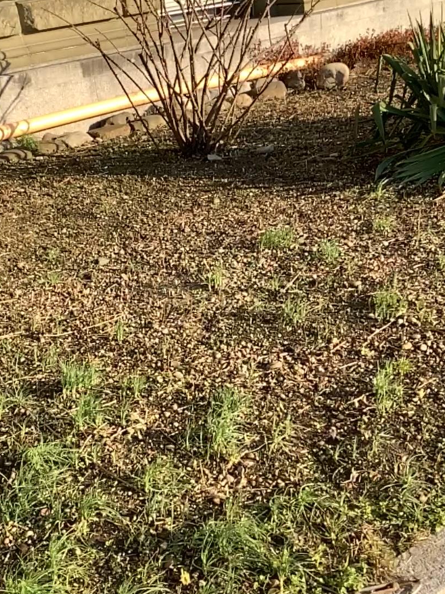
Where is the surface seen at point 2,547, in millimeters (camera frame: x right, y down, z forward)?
(-567, 645, 2226)

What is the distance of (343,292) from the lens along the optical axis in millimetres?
3577

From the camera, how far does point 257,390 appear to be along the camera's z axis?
287 cm

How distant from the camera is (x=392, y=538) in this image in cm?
216

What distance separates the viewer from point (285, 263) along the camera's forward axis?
392cm

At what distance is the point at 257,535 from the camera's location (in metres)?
2.18

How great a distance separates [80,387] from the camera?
2.89 m

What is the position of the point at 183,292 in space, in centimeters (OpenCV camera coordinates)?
(-17, -2, 370)

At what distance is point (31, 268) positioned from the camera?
159 inches

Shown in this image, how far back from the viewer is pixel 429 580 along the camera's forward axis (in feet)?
6.63

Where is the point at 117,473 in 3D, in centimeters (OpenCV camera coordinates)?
(-30, 50, 245)

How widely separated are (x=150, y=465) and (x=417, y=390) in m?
0.91

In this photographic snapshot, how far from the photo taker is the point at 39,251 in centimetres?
422
